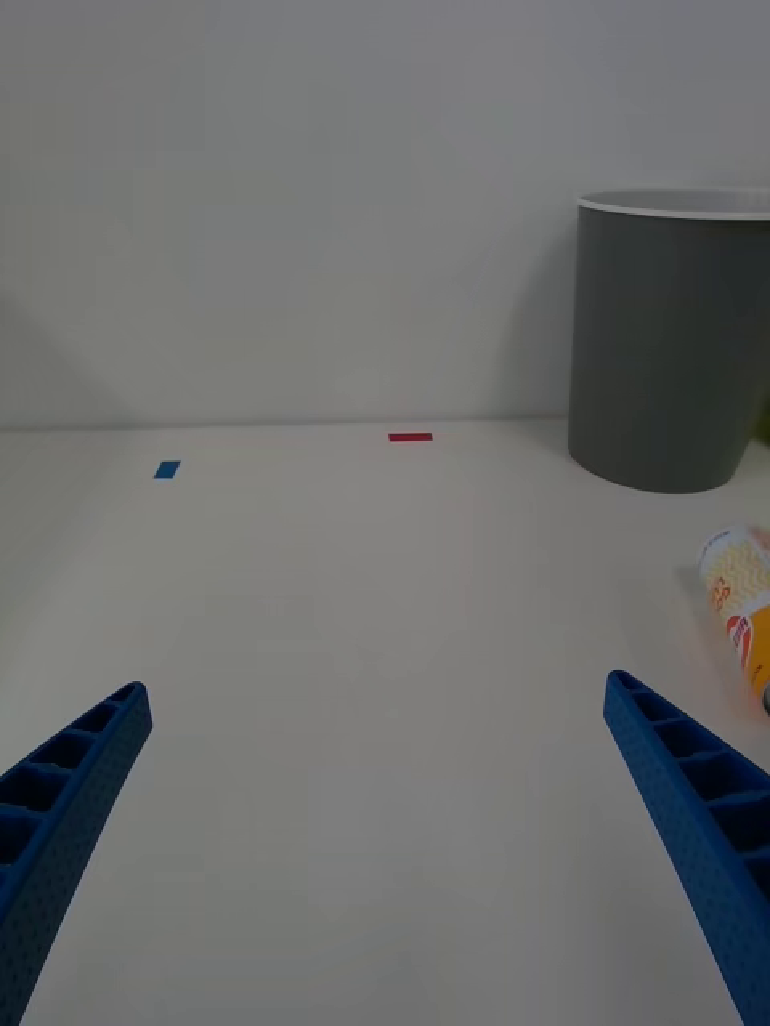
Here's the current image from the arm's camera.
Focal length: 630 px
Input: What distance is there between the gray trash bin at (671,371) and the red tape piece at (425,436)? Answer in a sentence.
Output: That's roughly 25.2 cm.
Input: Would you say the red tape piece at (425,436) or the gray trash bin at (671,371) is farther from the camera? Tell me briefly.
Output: the red tape piece
